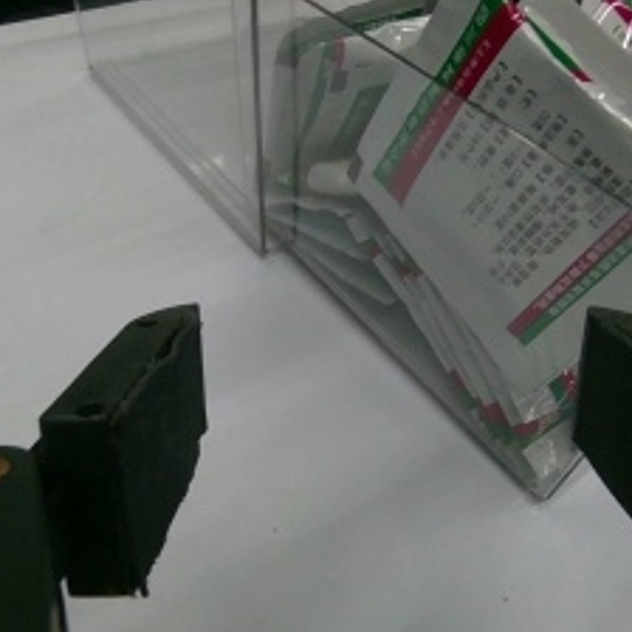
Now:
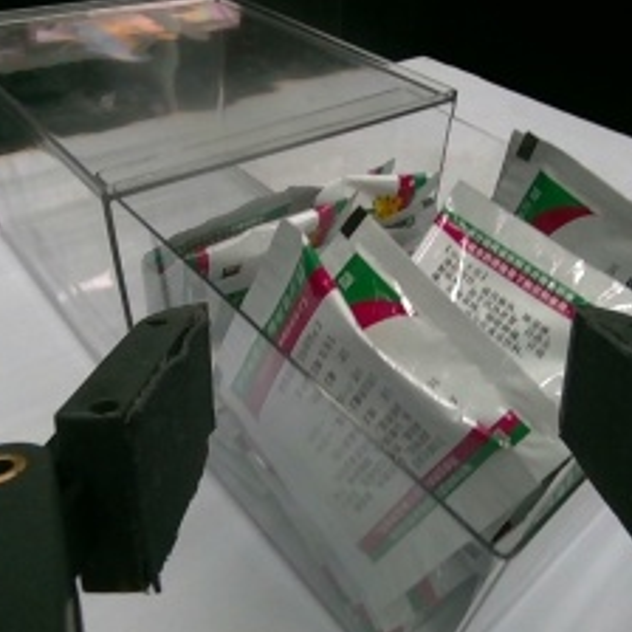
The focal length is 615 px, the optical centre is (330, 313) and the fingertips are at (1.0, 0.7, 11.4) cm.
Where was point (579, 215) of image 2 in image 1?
out of view
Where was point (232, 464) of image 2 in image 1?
[353, 278]
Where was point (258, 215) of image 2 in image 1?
[390, 16]
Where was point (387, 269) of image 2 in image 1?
[559, 33]
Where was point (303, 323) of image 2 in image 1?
[486, 62]
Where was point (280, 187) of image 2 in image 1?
out of view
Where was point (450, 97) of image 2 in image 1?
out of view
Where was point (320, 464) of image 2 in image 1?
[476, 237]
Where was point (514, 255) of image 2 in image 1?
out of view
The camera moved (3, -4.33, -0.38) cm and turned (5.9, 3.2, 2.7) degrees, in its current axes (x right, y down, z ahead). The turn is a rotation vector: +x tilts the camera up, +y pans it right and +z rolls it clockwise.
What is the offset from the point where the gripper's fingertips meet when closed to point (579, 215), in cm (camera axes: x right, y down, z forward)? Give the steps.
Match in image 1: out of view, so can't triangulate
Depth by eye ≈ 19.5 cm
Right of the camera = (x - centre x) * depth / focal length = (579 - 330) * 19.5 / 615 = 7.9 cm
Down from the camera = (y - centre y) * depth / focal length = (215 - 313) * 19.5 / 615 = -3.1 cm
Offset = (right, down, depth) - fingertips = (7.9, -3.1, 19.5) - (1.0, 0.7, 11.4) = (6.9, -3.8, 8.1) cm
Would the fingertips close on that exact spot? no
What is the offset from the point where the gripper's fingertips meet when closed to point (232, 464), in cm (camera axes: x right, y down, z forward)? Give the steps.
Match in image 1: (353, 278)
Lens distortion: small
With the camera's turn undone = (353, 278) rotated by (-5.9, -3.2, -2.7) degrees = (318, 341)
Shift in y = 341 - 464 = -123 px
Pixels from centre = 341 - 313 = 28 px
Depth = (focal length * move down - pixels from centre * move ahead) / shift = (615 * (-4.33) - 28 * (-0.38)) / (-123) = (-2662.95 - (-10.64)) / (-123) = -2652.31 / (-123) = 21.6 cm
Right of the camera = (x - centre x) * depth / focal length = (232 - 330) * 21.6 / 615 = -3.4 cm
Down from the camera = (y - centre y) * depth / focal length = (464 - 313) * 21.6 / 615 = 5.3 cm
Offset = (right, down, depth) - fingertips = (-3.4, 5.3, 21.6) - (1.0, 0.7, 11.4) = (-4.4, 4.6, 10.2) cm
Would the fingertips close on that exact spot? no
